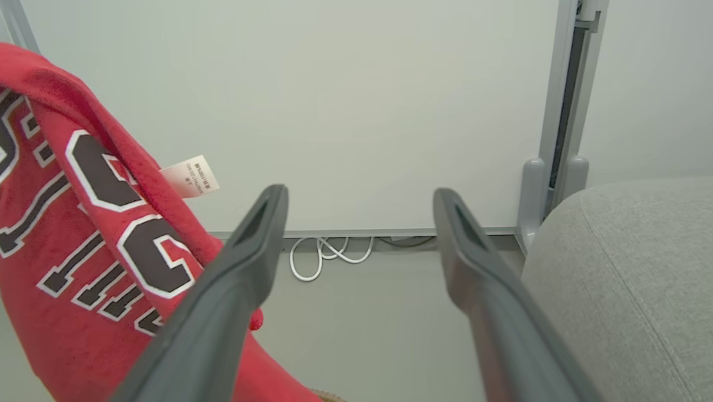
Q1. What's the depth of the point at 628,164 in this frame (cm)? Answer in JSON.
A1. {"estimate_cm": 67.6}

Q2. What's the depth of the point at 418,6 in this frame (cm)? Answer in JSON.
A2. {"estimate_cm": 57.9}

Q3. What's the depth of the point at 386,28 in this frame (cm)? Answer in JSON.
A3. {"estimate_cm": 60.4}

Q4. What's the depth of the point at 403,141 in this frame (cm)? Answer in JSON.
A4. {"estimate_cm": 70.7}

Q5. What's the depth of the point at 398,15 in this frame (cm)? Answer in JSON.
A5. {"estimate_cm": 59.0}

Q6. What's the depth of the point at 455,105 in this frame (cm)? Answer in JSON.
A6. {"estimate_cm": 65.9}

